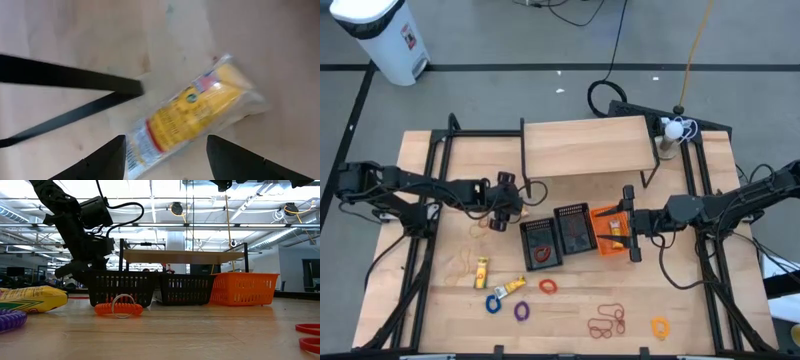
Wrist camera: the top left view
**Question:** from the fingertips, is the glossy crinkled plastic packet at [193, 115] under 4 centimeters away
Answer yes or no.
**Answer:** yes

